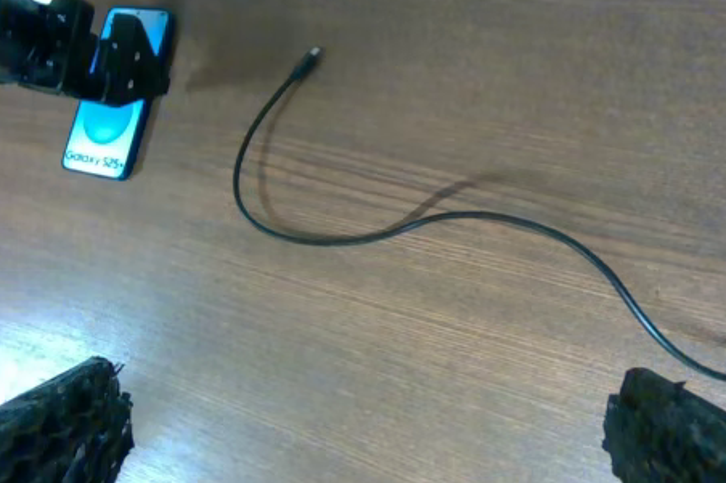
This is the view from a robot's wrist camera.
The lateral shift required before the jaws line up with the phone @ (100, 153) is 24 cm left.
The forward offset of the phone @ (100, 153) from the gripper's fingertips along the gripper's pointing direction is 36 cm.
